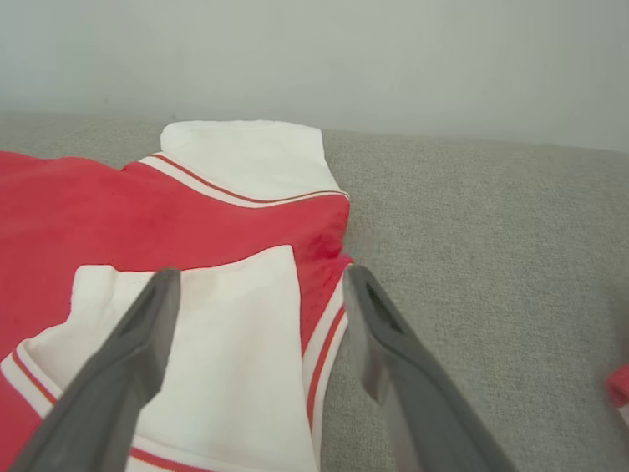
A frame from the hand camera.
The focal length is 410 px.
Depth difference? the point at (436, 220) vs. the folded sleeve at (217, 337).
Approx. 8.6 centimeters
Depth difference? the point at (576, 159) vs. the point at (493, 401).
Approx. 16.6 centimeters
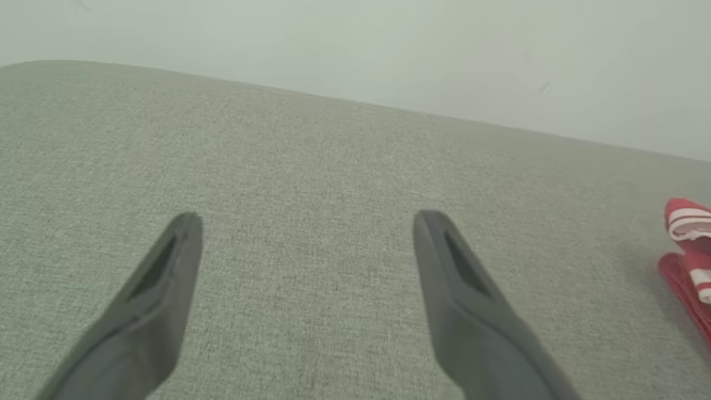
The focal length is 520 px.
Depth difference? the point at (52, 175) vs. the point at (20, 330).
Approx. 8.8 centimeters
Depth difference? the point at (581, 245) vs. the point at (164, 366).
Approx. 23.9 centimeters
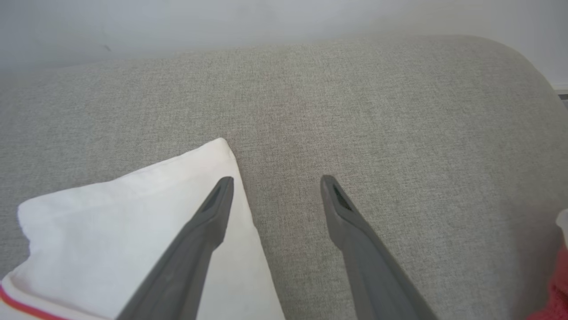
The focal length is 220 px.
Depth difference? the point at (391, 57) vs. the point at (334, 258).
Approx. 6.8 centimeters
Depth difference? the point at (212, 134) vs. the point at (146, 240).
Approx. 2.9 centimeters
